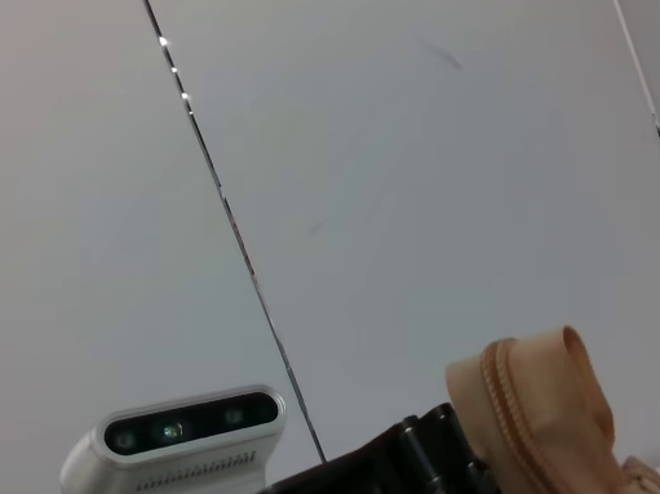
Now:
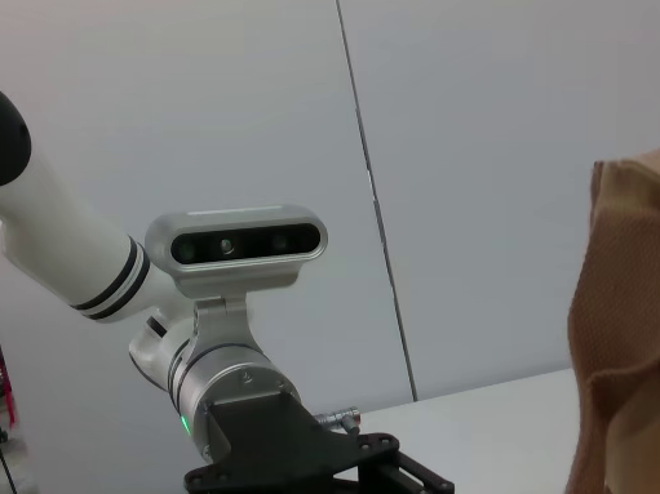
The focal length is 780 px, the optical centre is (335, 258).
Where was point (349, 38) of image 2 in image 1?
[226, 191]
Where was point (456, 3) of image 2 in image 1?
[337, 134]
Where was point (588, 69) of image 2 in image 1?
[493, 180]
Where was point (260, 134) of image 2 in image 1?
[143, 312]
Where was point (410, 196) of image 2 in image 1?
[323, 349]
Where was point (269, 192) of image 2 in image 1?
[164, 373]
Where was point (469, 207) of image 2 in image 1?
[390, 348]
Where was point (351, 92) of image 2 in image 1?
[238, 248]
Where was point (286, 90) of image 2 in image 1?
[164, 259]
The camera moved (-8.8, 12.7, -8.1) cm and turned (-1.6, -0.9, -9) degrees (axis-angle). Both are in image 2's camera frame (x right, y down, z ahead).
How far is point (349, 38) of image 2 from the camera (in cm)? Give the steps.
Same point in image 1: (226, 191)
Lens distortion: small
Without the rotation = (226, 191) rotated by (1.6, 0.9, 9) degrees = (252, 154)
Parallax in y = 154 - 38 = 116 px
Pixels from centre = 154 - 258 = -104 px
Depth = (focal length * move down - pixels from centre * move ahead) / parallax = (780 * 12.7 - (-104) * (-8.1)) / 116 = (9906 - 842.4) / 116 = 9063.6 / 116 = 78.1 cm
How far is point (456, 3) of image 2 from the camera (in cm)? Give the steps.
Same point in image 1: (337, 134)
Lens distortion: small
Without the rotation = (337, 134) rotated by (1.6, 0.9, 9) degrees = (370, 114)
Parallax in y = 114 - 3 = 111 px
Pixels from centre = 114 - 258 = -144 px
Depth = (focal length * move down - pixels from centre * move ahead) / parallax = (780 * 12.7 - (-144) * (-8.1)) / 111 = (9906 - 1166.4) / 111 = 8739.6 / 111 = 78.7 cm
